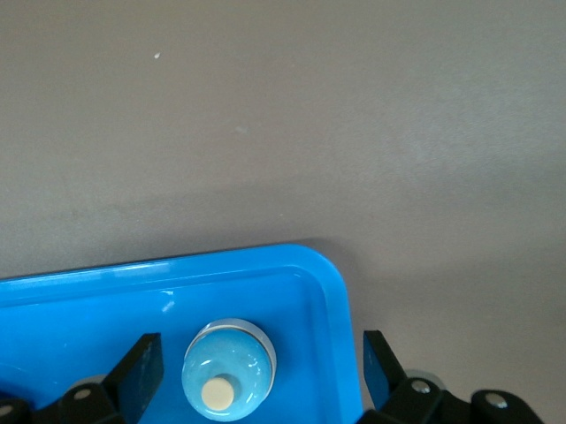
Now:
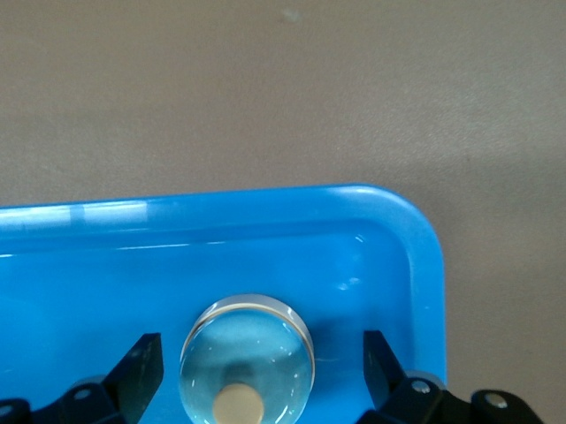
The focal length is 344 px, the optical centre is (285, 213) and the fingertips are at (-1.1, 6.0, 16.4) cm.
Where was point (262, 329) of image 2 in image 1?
[235, 343]
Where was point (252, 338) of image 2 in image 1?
[229, 348]
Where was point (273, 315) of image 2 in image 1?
[243, 332]
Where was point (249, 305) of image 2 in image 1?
[229, 326]
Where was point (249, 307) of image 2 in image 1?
[228, 328]
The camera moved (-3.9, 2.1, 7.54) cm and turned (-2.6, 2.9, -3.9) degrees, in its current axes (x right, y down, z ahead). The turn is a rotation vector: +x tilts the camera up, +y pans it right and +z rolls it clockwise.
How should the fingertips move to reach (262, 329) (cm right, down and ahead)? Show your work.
In image 1: (235, 343)
Lens distortion: small
With the camera's turn undone = (235, 343) rotated by (2.6, -2.9, 3.9) degrees = (210, 322)
Parallax in x = 210 - 262 = -52 px
Pixels from centre = 210 - 285 = -75 px
Depth = (focal length * move right - pixels from centre * move ahead) / parallax = (344 * (-3.9) - (-75) * 7.54) / (-52) = (-1341.6 - (-565.5)) / (-52) = -776.1 / (-52) = 14.9 cm
Right of the camera = (x - centre x) * depth / focal length = (262 - 285) * 14.9 / 344 = -1.0 cm
Down from the camera = (y - centre y) * depth / focal length = (329 - 213) * 14.9 / 344 = 5.0 cm
From the fingertips = (right, down, depth) - fingertips = (-1.0, 5.0, 14.9) - (-1.1, 6.0, 16.4) = (0.1, -1.0, -1.5) cm
Between the fingers? maybe
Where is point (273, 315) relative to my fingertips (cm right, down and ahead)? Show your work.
In image 1: (243, 332)
Lens distortion: small
With the camera's turn undone = (243, 332) rotated by (2.6, -2.9, 3.9) degrees = (218, 312)
Parallax in x = 218 - 273 = -55 px
Pixels from centre = 218 - 285 = -67 px
Depth = (focal length * move right - pixels from centre * move ahead) / parallax = (344 * (-3.9) - (-67) * 7.54) / (-55) = (-1341.6 - (-505.18)) / (-55) = -836.42 / (-55) = 15.2 cm
Right of the camera = (x - centre x) * depth / focal length = (273 - 285) * 15.2 / 344 = -0.5 cm
Down from the camera = (y - centre y) * depth / focal length = (315 - 213) * 15.2 / 344 = 4.5 cm
From the fingertips = (right, down, depth) - fingertips = (-0.5, 4.5, 15.2) - (-1.1, 6.0, 16.4) = (0.6, -1.5, -1.2) cm
Between the fingers? maybe
